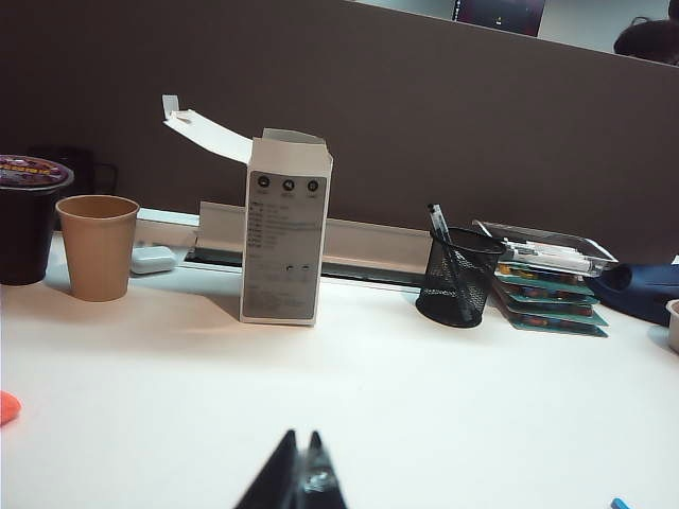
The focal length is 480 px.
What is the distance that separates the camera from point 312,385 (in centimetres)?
42.1

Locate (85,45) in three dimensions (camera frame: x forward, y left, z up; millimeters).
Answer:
(629, 342, 275)

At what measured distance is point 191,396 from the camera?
38.4 cm

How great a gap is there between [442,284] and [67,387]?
39.2cm

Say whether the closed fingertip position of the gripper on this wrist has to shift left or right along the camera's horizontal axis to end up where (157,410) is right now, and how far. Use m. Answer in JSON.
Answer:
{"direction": "left", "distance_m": 0.134}

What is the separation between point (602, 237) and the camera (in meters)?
0.804

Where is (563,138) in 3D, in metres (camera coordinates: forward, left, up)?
(0.728, -0.324, 0.177)

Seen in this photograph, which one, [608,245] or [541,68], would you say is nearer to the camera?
[541,68]

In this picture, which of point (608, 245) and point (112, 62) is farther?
point (608, 245)

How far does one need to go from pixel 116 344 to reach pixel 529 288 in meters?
0.487

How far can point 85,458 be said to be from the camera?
31.1 centimetres

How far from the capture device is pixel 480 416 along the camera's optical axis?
418mm

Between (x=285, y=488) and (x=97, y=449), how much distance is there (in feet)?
0.976

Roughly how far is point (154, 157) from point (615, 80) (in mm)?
674

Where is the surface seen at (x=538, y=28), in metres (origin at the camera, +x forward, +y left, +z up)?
(3.604, -1.412, 1.696)

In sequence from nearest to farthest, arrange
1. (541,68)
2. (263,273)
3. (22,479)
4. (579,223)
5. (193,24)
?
(22,479)
(263,273)
(193,24)
(541,68)
(579,223)

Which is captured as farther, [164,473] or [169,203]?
[169,203]

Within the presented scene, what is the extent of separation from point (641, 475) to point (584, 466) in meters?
0.047

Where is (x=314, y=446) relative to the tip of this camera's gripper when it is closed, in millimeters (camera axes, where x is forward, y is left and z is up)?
(254, 15, -100)

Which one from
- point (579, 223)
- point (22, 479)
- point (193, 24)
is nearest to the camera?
point (22, 479)

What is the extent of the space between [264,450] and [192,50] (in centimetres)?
52.8

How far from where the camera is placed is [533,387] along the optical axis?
475 millimetres

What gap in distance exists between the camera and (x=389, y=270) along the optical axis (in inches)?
27.75

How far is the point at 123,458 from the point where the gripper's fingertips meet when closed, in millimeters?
277

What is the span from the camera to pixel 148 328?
1.517 feet

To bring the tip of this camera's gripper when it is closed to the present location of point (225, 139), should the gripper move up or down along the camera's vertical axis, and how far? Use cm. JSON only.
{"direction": "up", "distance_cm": 15.7}

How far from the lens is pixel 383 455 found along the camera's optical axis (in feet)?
1.171
